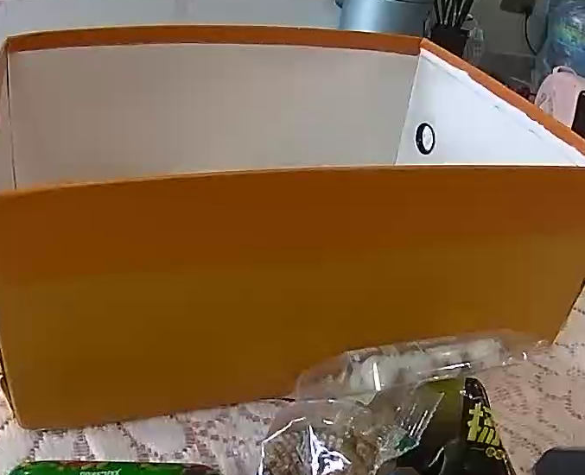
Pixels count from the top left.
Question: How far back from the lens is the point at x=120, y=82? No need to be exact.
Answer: 39 cm

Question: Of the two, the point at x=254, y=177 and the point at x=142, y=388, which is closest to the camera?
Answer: the point at x=254, y=177

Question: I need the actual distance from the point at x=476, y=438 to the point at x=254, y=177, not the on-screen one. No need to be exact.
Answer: 13 cm

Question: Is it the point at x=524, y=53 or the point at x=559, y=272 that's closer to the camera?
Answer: the point at x=559, y=272

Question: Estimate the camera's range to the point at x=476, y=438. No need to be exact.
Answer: 24 cm

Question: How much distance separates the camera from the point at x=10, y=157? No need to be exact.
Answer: 36 cm

